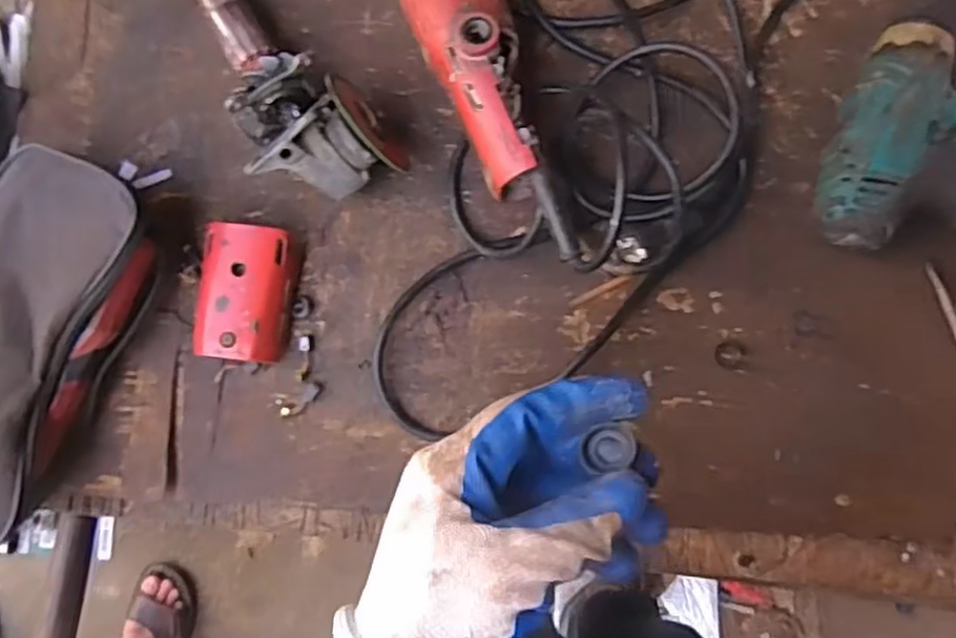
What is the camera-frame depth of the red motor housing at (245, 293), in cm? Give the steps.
Opposite edges: (244, 223), (244, 363)
Real size parallel to the image plane: about 9.0 cm
Apparent size = 363 - 223 = 140 px
Focal length: about 740 px
Depth = focal length * real size / apparent size = 740 * 9.0 / 140 = 47.6 cm
